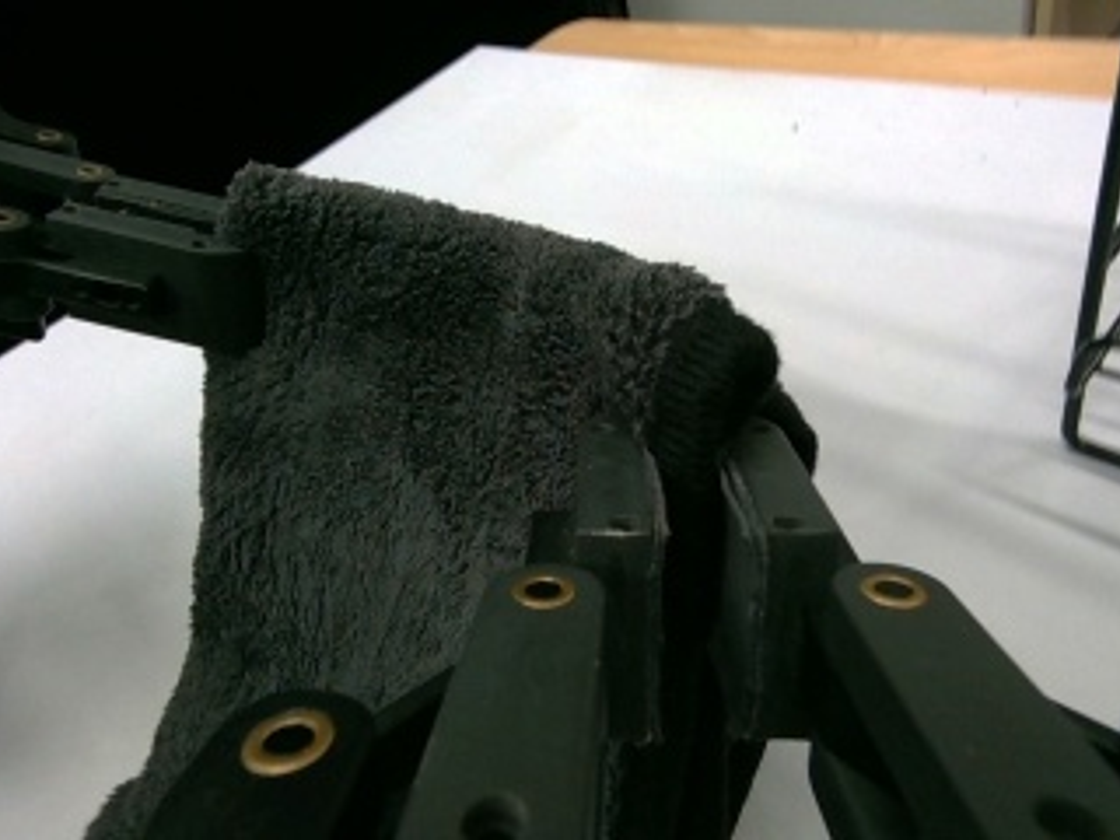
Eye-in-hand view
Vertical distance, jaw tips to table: 4.3 inches
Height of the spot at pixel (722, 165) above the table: 0.0 inches
